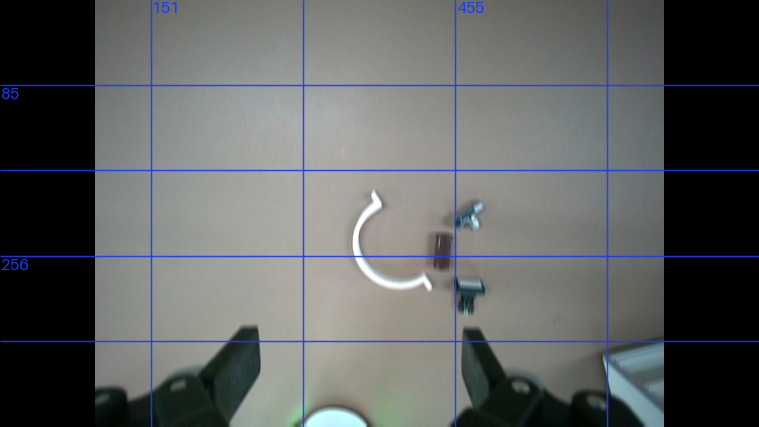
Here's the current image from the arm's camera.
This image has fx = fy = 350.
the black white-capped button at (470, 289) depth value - 60 centimetres
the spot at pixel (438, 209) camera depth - 61 centimetres
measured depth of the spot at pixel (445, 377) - 67 centimetres
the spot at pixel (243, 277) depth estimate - 65 centimetres
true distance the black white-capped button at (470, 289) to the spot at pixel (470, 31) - 43 centimetres
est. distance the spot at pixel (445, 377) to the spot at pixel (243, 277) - 43 centimetres
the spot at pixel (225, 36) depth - 57 centimetres
